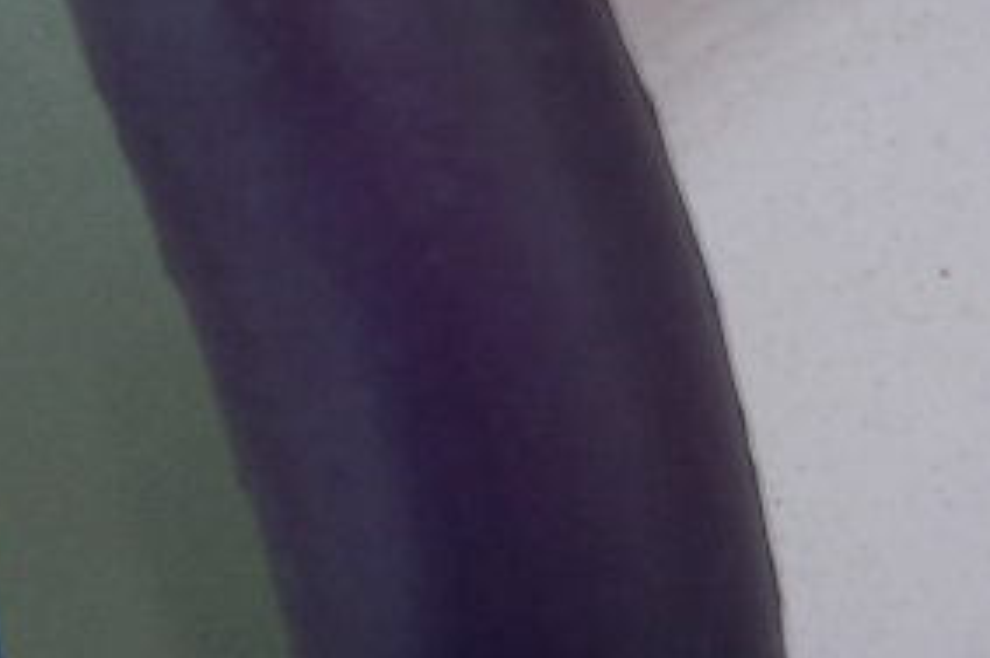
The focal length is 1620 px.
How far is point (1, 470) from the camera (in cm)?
31.3
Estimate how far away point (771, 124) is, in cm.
24.5
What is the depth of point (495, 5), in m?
0.103
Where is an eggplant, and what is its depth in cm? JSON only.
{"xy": [348, 29], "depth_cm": 9.9}
